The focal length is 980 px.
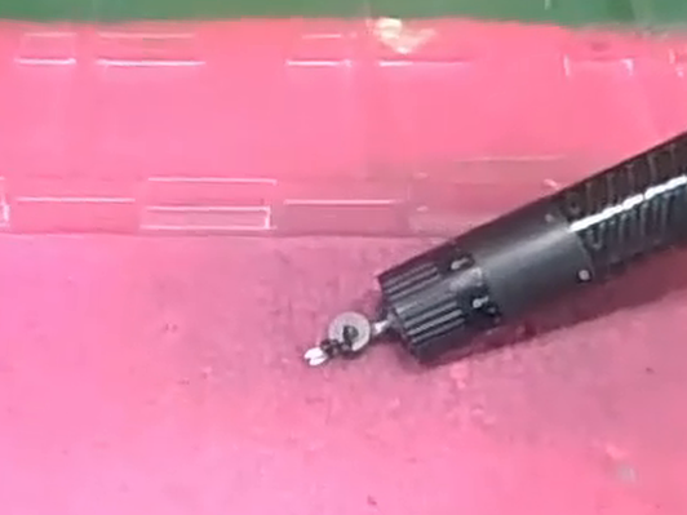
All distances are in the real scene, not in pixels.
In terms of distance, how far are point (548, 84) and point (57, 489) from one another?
0.260 meters

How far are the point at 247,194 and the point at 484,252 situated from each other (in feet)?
0.300

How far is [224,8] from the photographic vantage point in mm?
438

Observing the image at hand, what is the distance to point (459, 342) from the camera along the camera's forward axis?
35.1 centimetres

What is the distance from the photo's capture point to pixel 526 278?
347 millimetres

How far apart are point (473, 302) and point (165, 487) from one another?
0.117 metres

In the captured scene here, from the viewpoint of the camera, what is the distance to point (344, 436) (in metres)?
0.344

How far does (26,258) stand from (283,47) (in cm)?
14.6

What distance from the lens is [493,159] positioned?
0.411 meters

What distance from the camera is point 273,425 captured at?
1.119 ft

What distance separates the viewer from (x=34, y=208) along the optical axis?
1.183 ft

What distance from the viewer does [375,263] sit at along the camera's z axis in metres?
0.380

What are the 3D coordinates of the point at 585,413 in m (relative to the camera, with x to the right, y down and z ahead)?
(0.076, 0.050, 0.364)

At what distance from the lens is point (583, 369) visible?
0.374 m

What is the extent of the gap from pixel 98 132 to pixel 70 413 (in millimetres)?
118

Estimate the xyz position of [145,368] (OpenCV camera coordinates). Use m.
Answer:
(-0.069, 0.039, 0.340)

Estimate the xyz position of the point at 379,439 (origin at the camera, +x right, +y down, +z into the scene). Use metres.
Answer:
(0.009, 0.059, 0.346)
